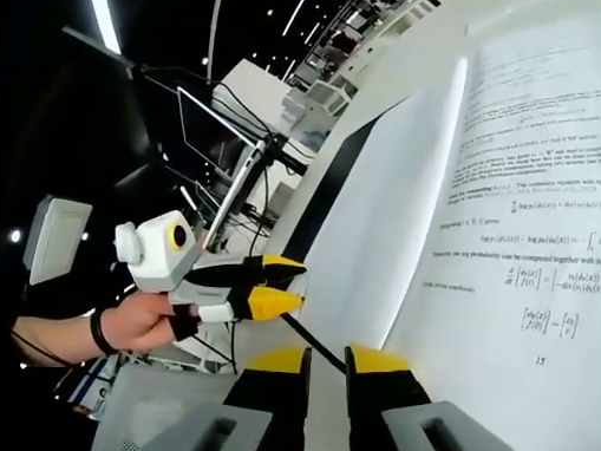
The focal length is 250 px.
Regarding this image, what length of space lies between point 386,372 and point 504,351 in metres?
0.044

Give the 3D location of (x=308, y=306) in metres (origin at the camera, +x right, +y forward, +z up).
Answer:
(0.007, 0.213, -0.071)

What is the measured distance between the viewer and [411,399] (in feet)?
0.184

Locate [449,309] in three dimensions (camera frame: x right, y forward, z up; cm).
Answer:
(6.3, 8.8, -3.5)

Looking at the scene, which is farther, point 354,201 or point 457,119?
point 354,201

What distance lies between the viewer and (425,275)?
0.366 feet

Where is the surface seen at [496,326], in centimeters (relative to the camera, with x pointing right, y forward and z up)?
(7.0, 6.3, -3.6)

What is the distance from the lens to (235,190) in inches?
19.65

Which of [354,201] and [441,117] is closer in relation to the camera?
[441,117]

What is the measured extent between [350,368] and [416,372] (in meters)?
0.032

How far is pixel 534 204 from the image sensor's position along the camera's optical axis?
6.9 cm

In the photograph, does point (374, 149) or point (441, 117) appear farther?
point (374, 149)

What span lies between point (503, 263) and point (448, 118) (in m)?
0.139

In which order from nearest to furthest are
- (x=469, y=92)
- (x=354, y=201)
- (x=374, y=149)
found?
(x=469, y=92), (x=354, y=201), (x=374, y=149)

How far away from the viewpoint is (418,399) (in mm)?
55

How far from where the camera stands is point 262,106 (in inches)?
162.03

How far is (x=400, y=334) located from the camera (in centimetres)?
10.5

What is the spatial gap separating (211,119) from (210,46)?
3.741m

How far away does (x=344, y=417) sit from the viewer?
0.355 ft

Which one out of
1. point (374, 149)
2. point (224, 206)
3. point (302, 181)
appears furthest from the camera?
point (302, 181)

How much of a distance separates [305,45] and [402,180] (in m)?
5.874

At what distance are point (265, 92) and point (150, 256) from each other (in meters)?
4.705

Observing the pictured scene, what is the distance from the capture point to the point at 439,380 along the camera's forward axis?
0.072 meters
